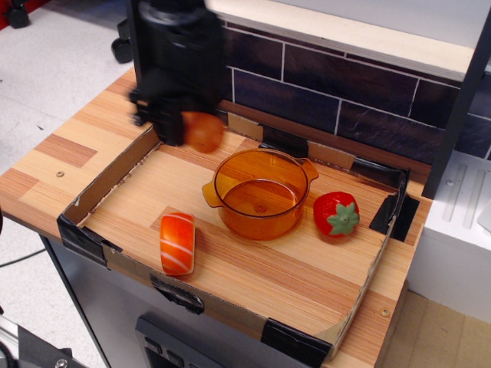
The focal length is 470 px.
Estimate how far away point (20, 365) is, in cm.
25.7
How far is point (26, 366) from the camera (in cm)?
25.6
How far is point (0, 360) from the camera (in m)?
0.259
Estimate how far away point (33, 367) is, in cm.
25.5
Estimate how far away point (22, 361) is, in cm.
25.8
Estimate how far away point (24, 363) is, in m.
0.257
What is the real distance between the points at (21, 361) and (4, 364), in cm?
0.9
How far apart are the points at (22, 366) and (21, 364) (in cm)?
0.1
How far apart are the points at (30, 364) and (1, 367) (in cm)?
1.6
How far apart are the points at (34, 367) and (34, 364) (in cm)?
0.2
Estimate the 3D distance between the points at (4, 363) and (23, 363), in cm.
1.0
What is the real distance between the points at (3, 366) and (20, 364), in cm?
0.9
